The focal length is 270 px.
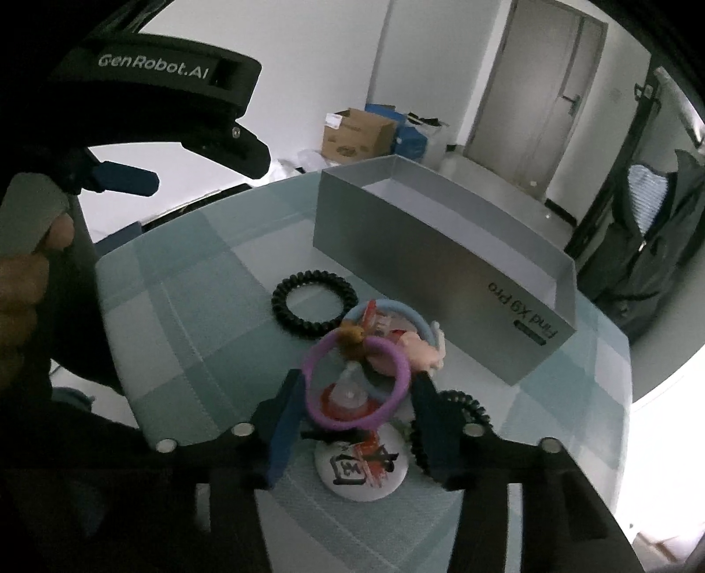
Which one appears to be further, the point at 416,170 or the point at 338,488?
the point at 416,170

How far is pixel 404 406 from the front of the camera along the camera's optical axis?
13.2cm

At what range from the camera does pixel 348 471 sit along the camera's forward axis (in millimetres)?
104

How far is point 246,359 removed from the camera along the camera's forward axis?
0.442 feet

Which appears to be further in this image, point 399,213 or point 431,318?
point 431,318

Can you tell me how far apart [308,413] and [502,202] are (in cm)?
186.7

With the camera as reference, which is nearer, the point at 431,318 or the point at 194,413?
the point at 194,413

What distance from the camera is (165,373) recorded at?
116 mm

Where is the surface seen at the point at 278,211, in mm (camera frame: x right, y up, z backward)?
(-74, 85, -229)

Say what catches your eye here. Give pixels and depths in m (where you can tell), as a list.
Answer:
- grey box (441,256): 0.142 m
- bench (185,309): 0.145 m
- purple ring (357,384)

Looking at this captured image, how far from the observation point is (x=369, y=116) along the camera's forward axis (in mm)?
975

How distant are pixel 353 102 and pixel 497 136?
1563 millimetres

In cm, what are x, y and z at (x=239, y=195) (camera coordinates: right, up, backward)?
(-12.1, 11.0, -23.6)

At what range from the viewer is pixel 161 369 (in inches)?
4.58

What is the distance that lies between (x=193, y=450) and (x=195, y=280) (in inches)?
5.22

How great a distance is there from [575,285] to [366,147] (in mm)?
1032

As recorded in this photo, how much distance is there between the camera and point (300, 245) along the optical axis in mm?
204

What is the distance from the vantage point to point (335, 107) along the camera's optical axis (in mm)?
984
